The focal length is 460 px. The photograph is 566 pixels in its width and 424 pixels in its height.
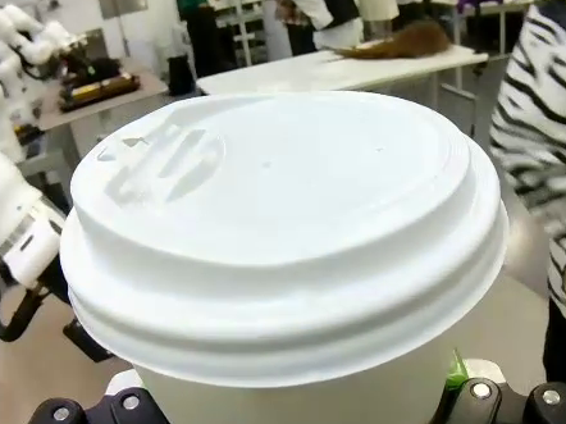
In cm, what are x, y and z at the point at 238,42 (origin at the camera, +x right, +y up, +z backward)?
(-49.2, 188.6, -497.0)

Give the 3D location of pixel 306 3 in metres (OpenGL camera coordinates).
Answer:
(0.156, 1.352, -2.821)

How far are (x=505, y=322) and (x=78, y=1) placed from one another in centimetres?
608.7

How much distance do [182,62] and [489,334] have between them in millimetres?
4588

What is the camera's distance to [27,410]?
578 millimetres

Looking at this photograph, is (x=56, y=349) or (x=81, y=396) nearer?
(x=81, y=396)

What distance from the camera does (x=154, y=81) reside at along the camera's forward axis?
207.5 cm

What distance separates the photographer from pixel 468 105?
3.671 metres

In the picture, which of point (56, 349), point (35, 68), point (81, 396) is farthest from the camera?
point (35, 68)

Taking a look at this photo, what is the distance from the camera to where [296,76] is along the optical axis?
1838 millimetres

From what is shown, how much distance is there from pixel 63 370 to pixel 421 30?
1917 millimetres

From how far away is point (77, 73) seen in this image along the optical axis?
6.753ft

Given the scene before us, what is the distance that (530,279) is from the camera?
5.775ft

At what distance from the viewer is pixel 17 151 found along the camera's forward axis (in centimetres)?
190.2

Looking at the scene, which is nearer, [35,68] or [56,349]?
[56,349]

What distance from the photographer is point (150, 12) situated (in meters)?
5.826

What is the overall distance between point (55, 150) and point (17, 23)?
824mm

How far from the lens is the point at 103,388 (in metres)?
0.609

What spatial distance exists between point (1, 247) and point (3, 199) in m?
0.054

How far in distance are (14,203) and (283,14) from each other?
3.129 metres

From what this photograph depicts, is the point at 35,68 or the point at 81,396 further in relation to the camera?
the point at 35,68

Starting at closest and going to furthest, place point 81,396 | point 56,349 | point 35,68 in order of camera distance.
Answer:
point 81,396
point 56,349
point 35,68

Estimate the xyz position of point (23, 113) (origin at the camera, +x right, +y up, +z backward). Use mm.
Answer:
(-1469, 556, -2324)
